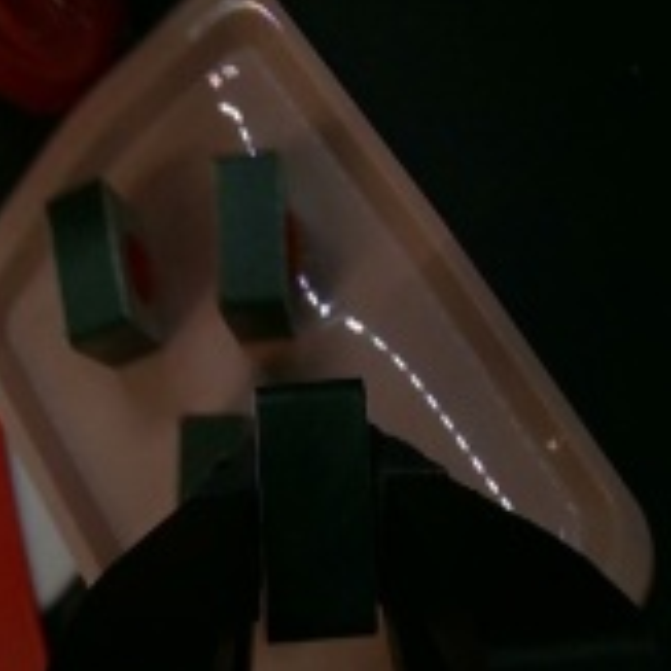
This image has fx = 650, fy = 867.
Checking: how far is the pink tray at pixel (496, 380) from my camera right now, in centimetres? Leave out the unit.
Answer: 21.5
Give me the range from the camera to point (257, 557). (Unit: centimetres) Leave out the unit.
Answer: 11.5
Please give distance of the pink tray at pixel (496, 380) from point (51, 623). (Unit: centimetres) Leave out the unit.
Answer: 16.3
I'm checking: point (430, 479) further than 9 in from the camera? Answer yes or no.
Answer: no
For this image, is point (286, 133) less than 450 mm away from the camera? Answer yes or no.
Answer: yes
